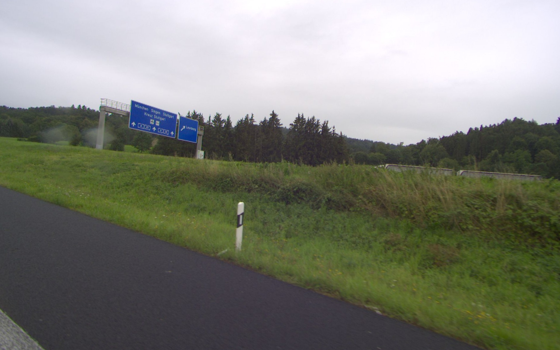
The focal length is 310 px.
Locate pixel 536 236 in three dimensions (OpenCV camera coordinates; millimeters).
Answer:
(6013, 1387, 7094)

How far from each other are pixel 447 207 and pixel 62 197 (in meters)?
11.4

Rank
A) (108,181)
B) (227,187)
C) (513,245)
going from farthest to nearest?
(108,181), (227,187), (513,245)

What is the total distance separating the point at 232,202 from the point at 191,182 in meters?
3.18

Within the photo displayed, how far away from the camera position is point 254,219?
966cm

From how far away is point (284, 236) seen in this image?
27.7 ft

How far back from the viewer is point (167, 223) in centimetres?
728

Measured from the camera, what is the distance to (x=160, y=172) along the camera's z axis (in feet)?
47.9

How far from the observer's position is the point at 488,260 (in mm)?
6595

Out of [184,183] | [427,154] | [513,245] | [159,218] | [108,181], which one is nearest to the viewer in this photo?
[513,245]

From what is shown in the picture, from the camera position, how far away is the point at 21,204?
8.13 metres

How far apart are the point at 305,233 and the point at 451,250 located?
3.57 meters

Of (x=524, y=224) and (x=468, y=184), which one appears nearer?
(x=524, y=224)

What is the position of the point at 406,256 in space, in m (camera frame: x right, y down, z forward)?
(2.91, 1.80, 6.96)

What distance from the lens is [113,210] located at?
8513 mm

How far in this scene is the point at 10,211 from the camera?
6.95 meters

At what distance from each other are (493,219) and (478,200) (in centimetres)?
68

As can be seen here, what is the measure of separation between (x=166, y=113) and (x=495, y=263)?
169 ft

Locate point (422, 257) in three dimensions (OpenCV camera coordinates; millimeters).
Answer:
(3191, 1781, 6789)

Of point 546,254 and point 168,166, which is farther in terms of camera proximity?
point 168,166

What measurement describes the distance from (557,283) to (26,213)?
438 inches

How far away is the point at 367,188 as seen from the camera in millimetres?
9356

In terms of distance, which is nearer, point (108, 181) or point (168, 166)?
point (108, 181)
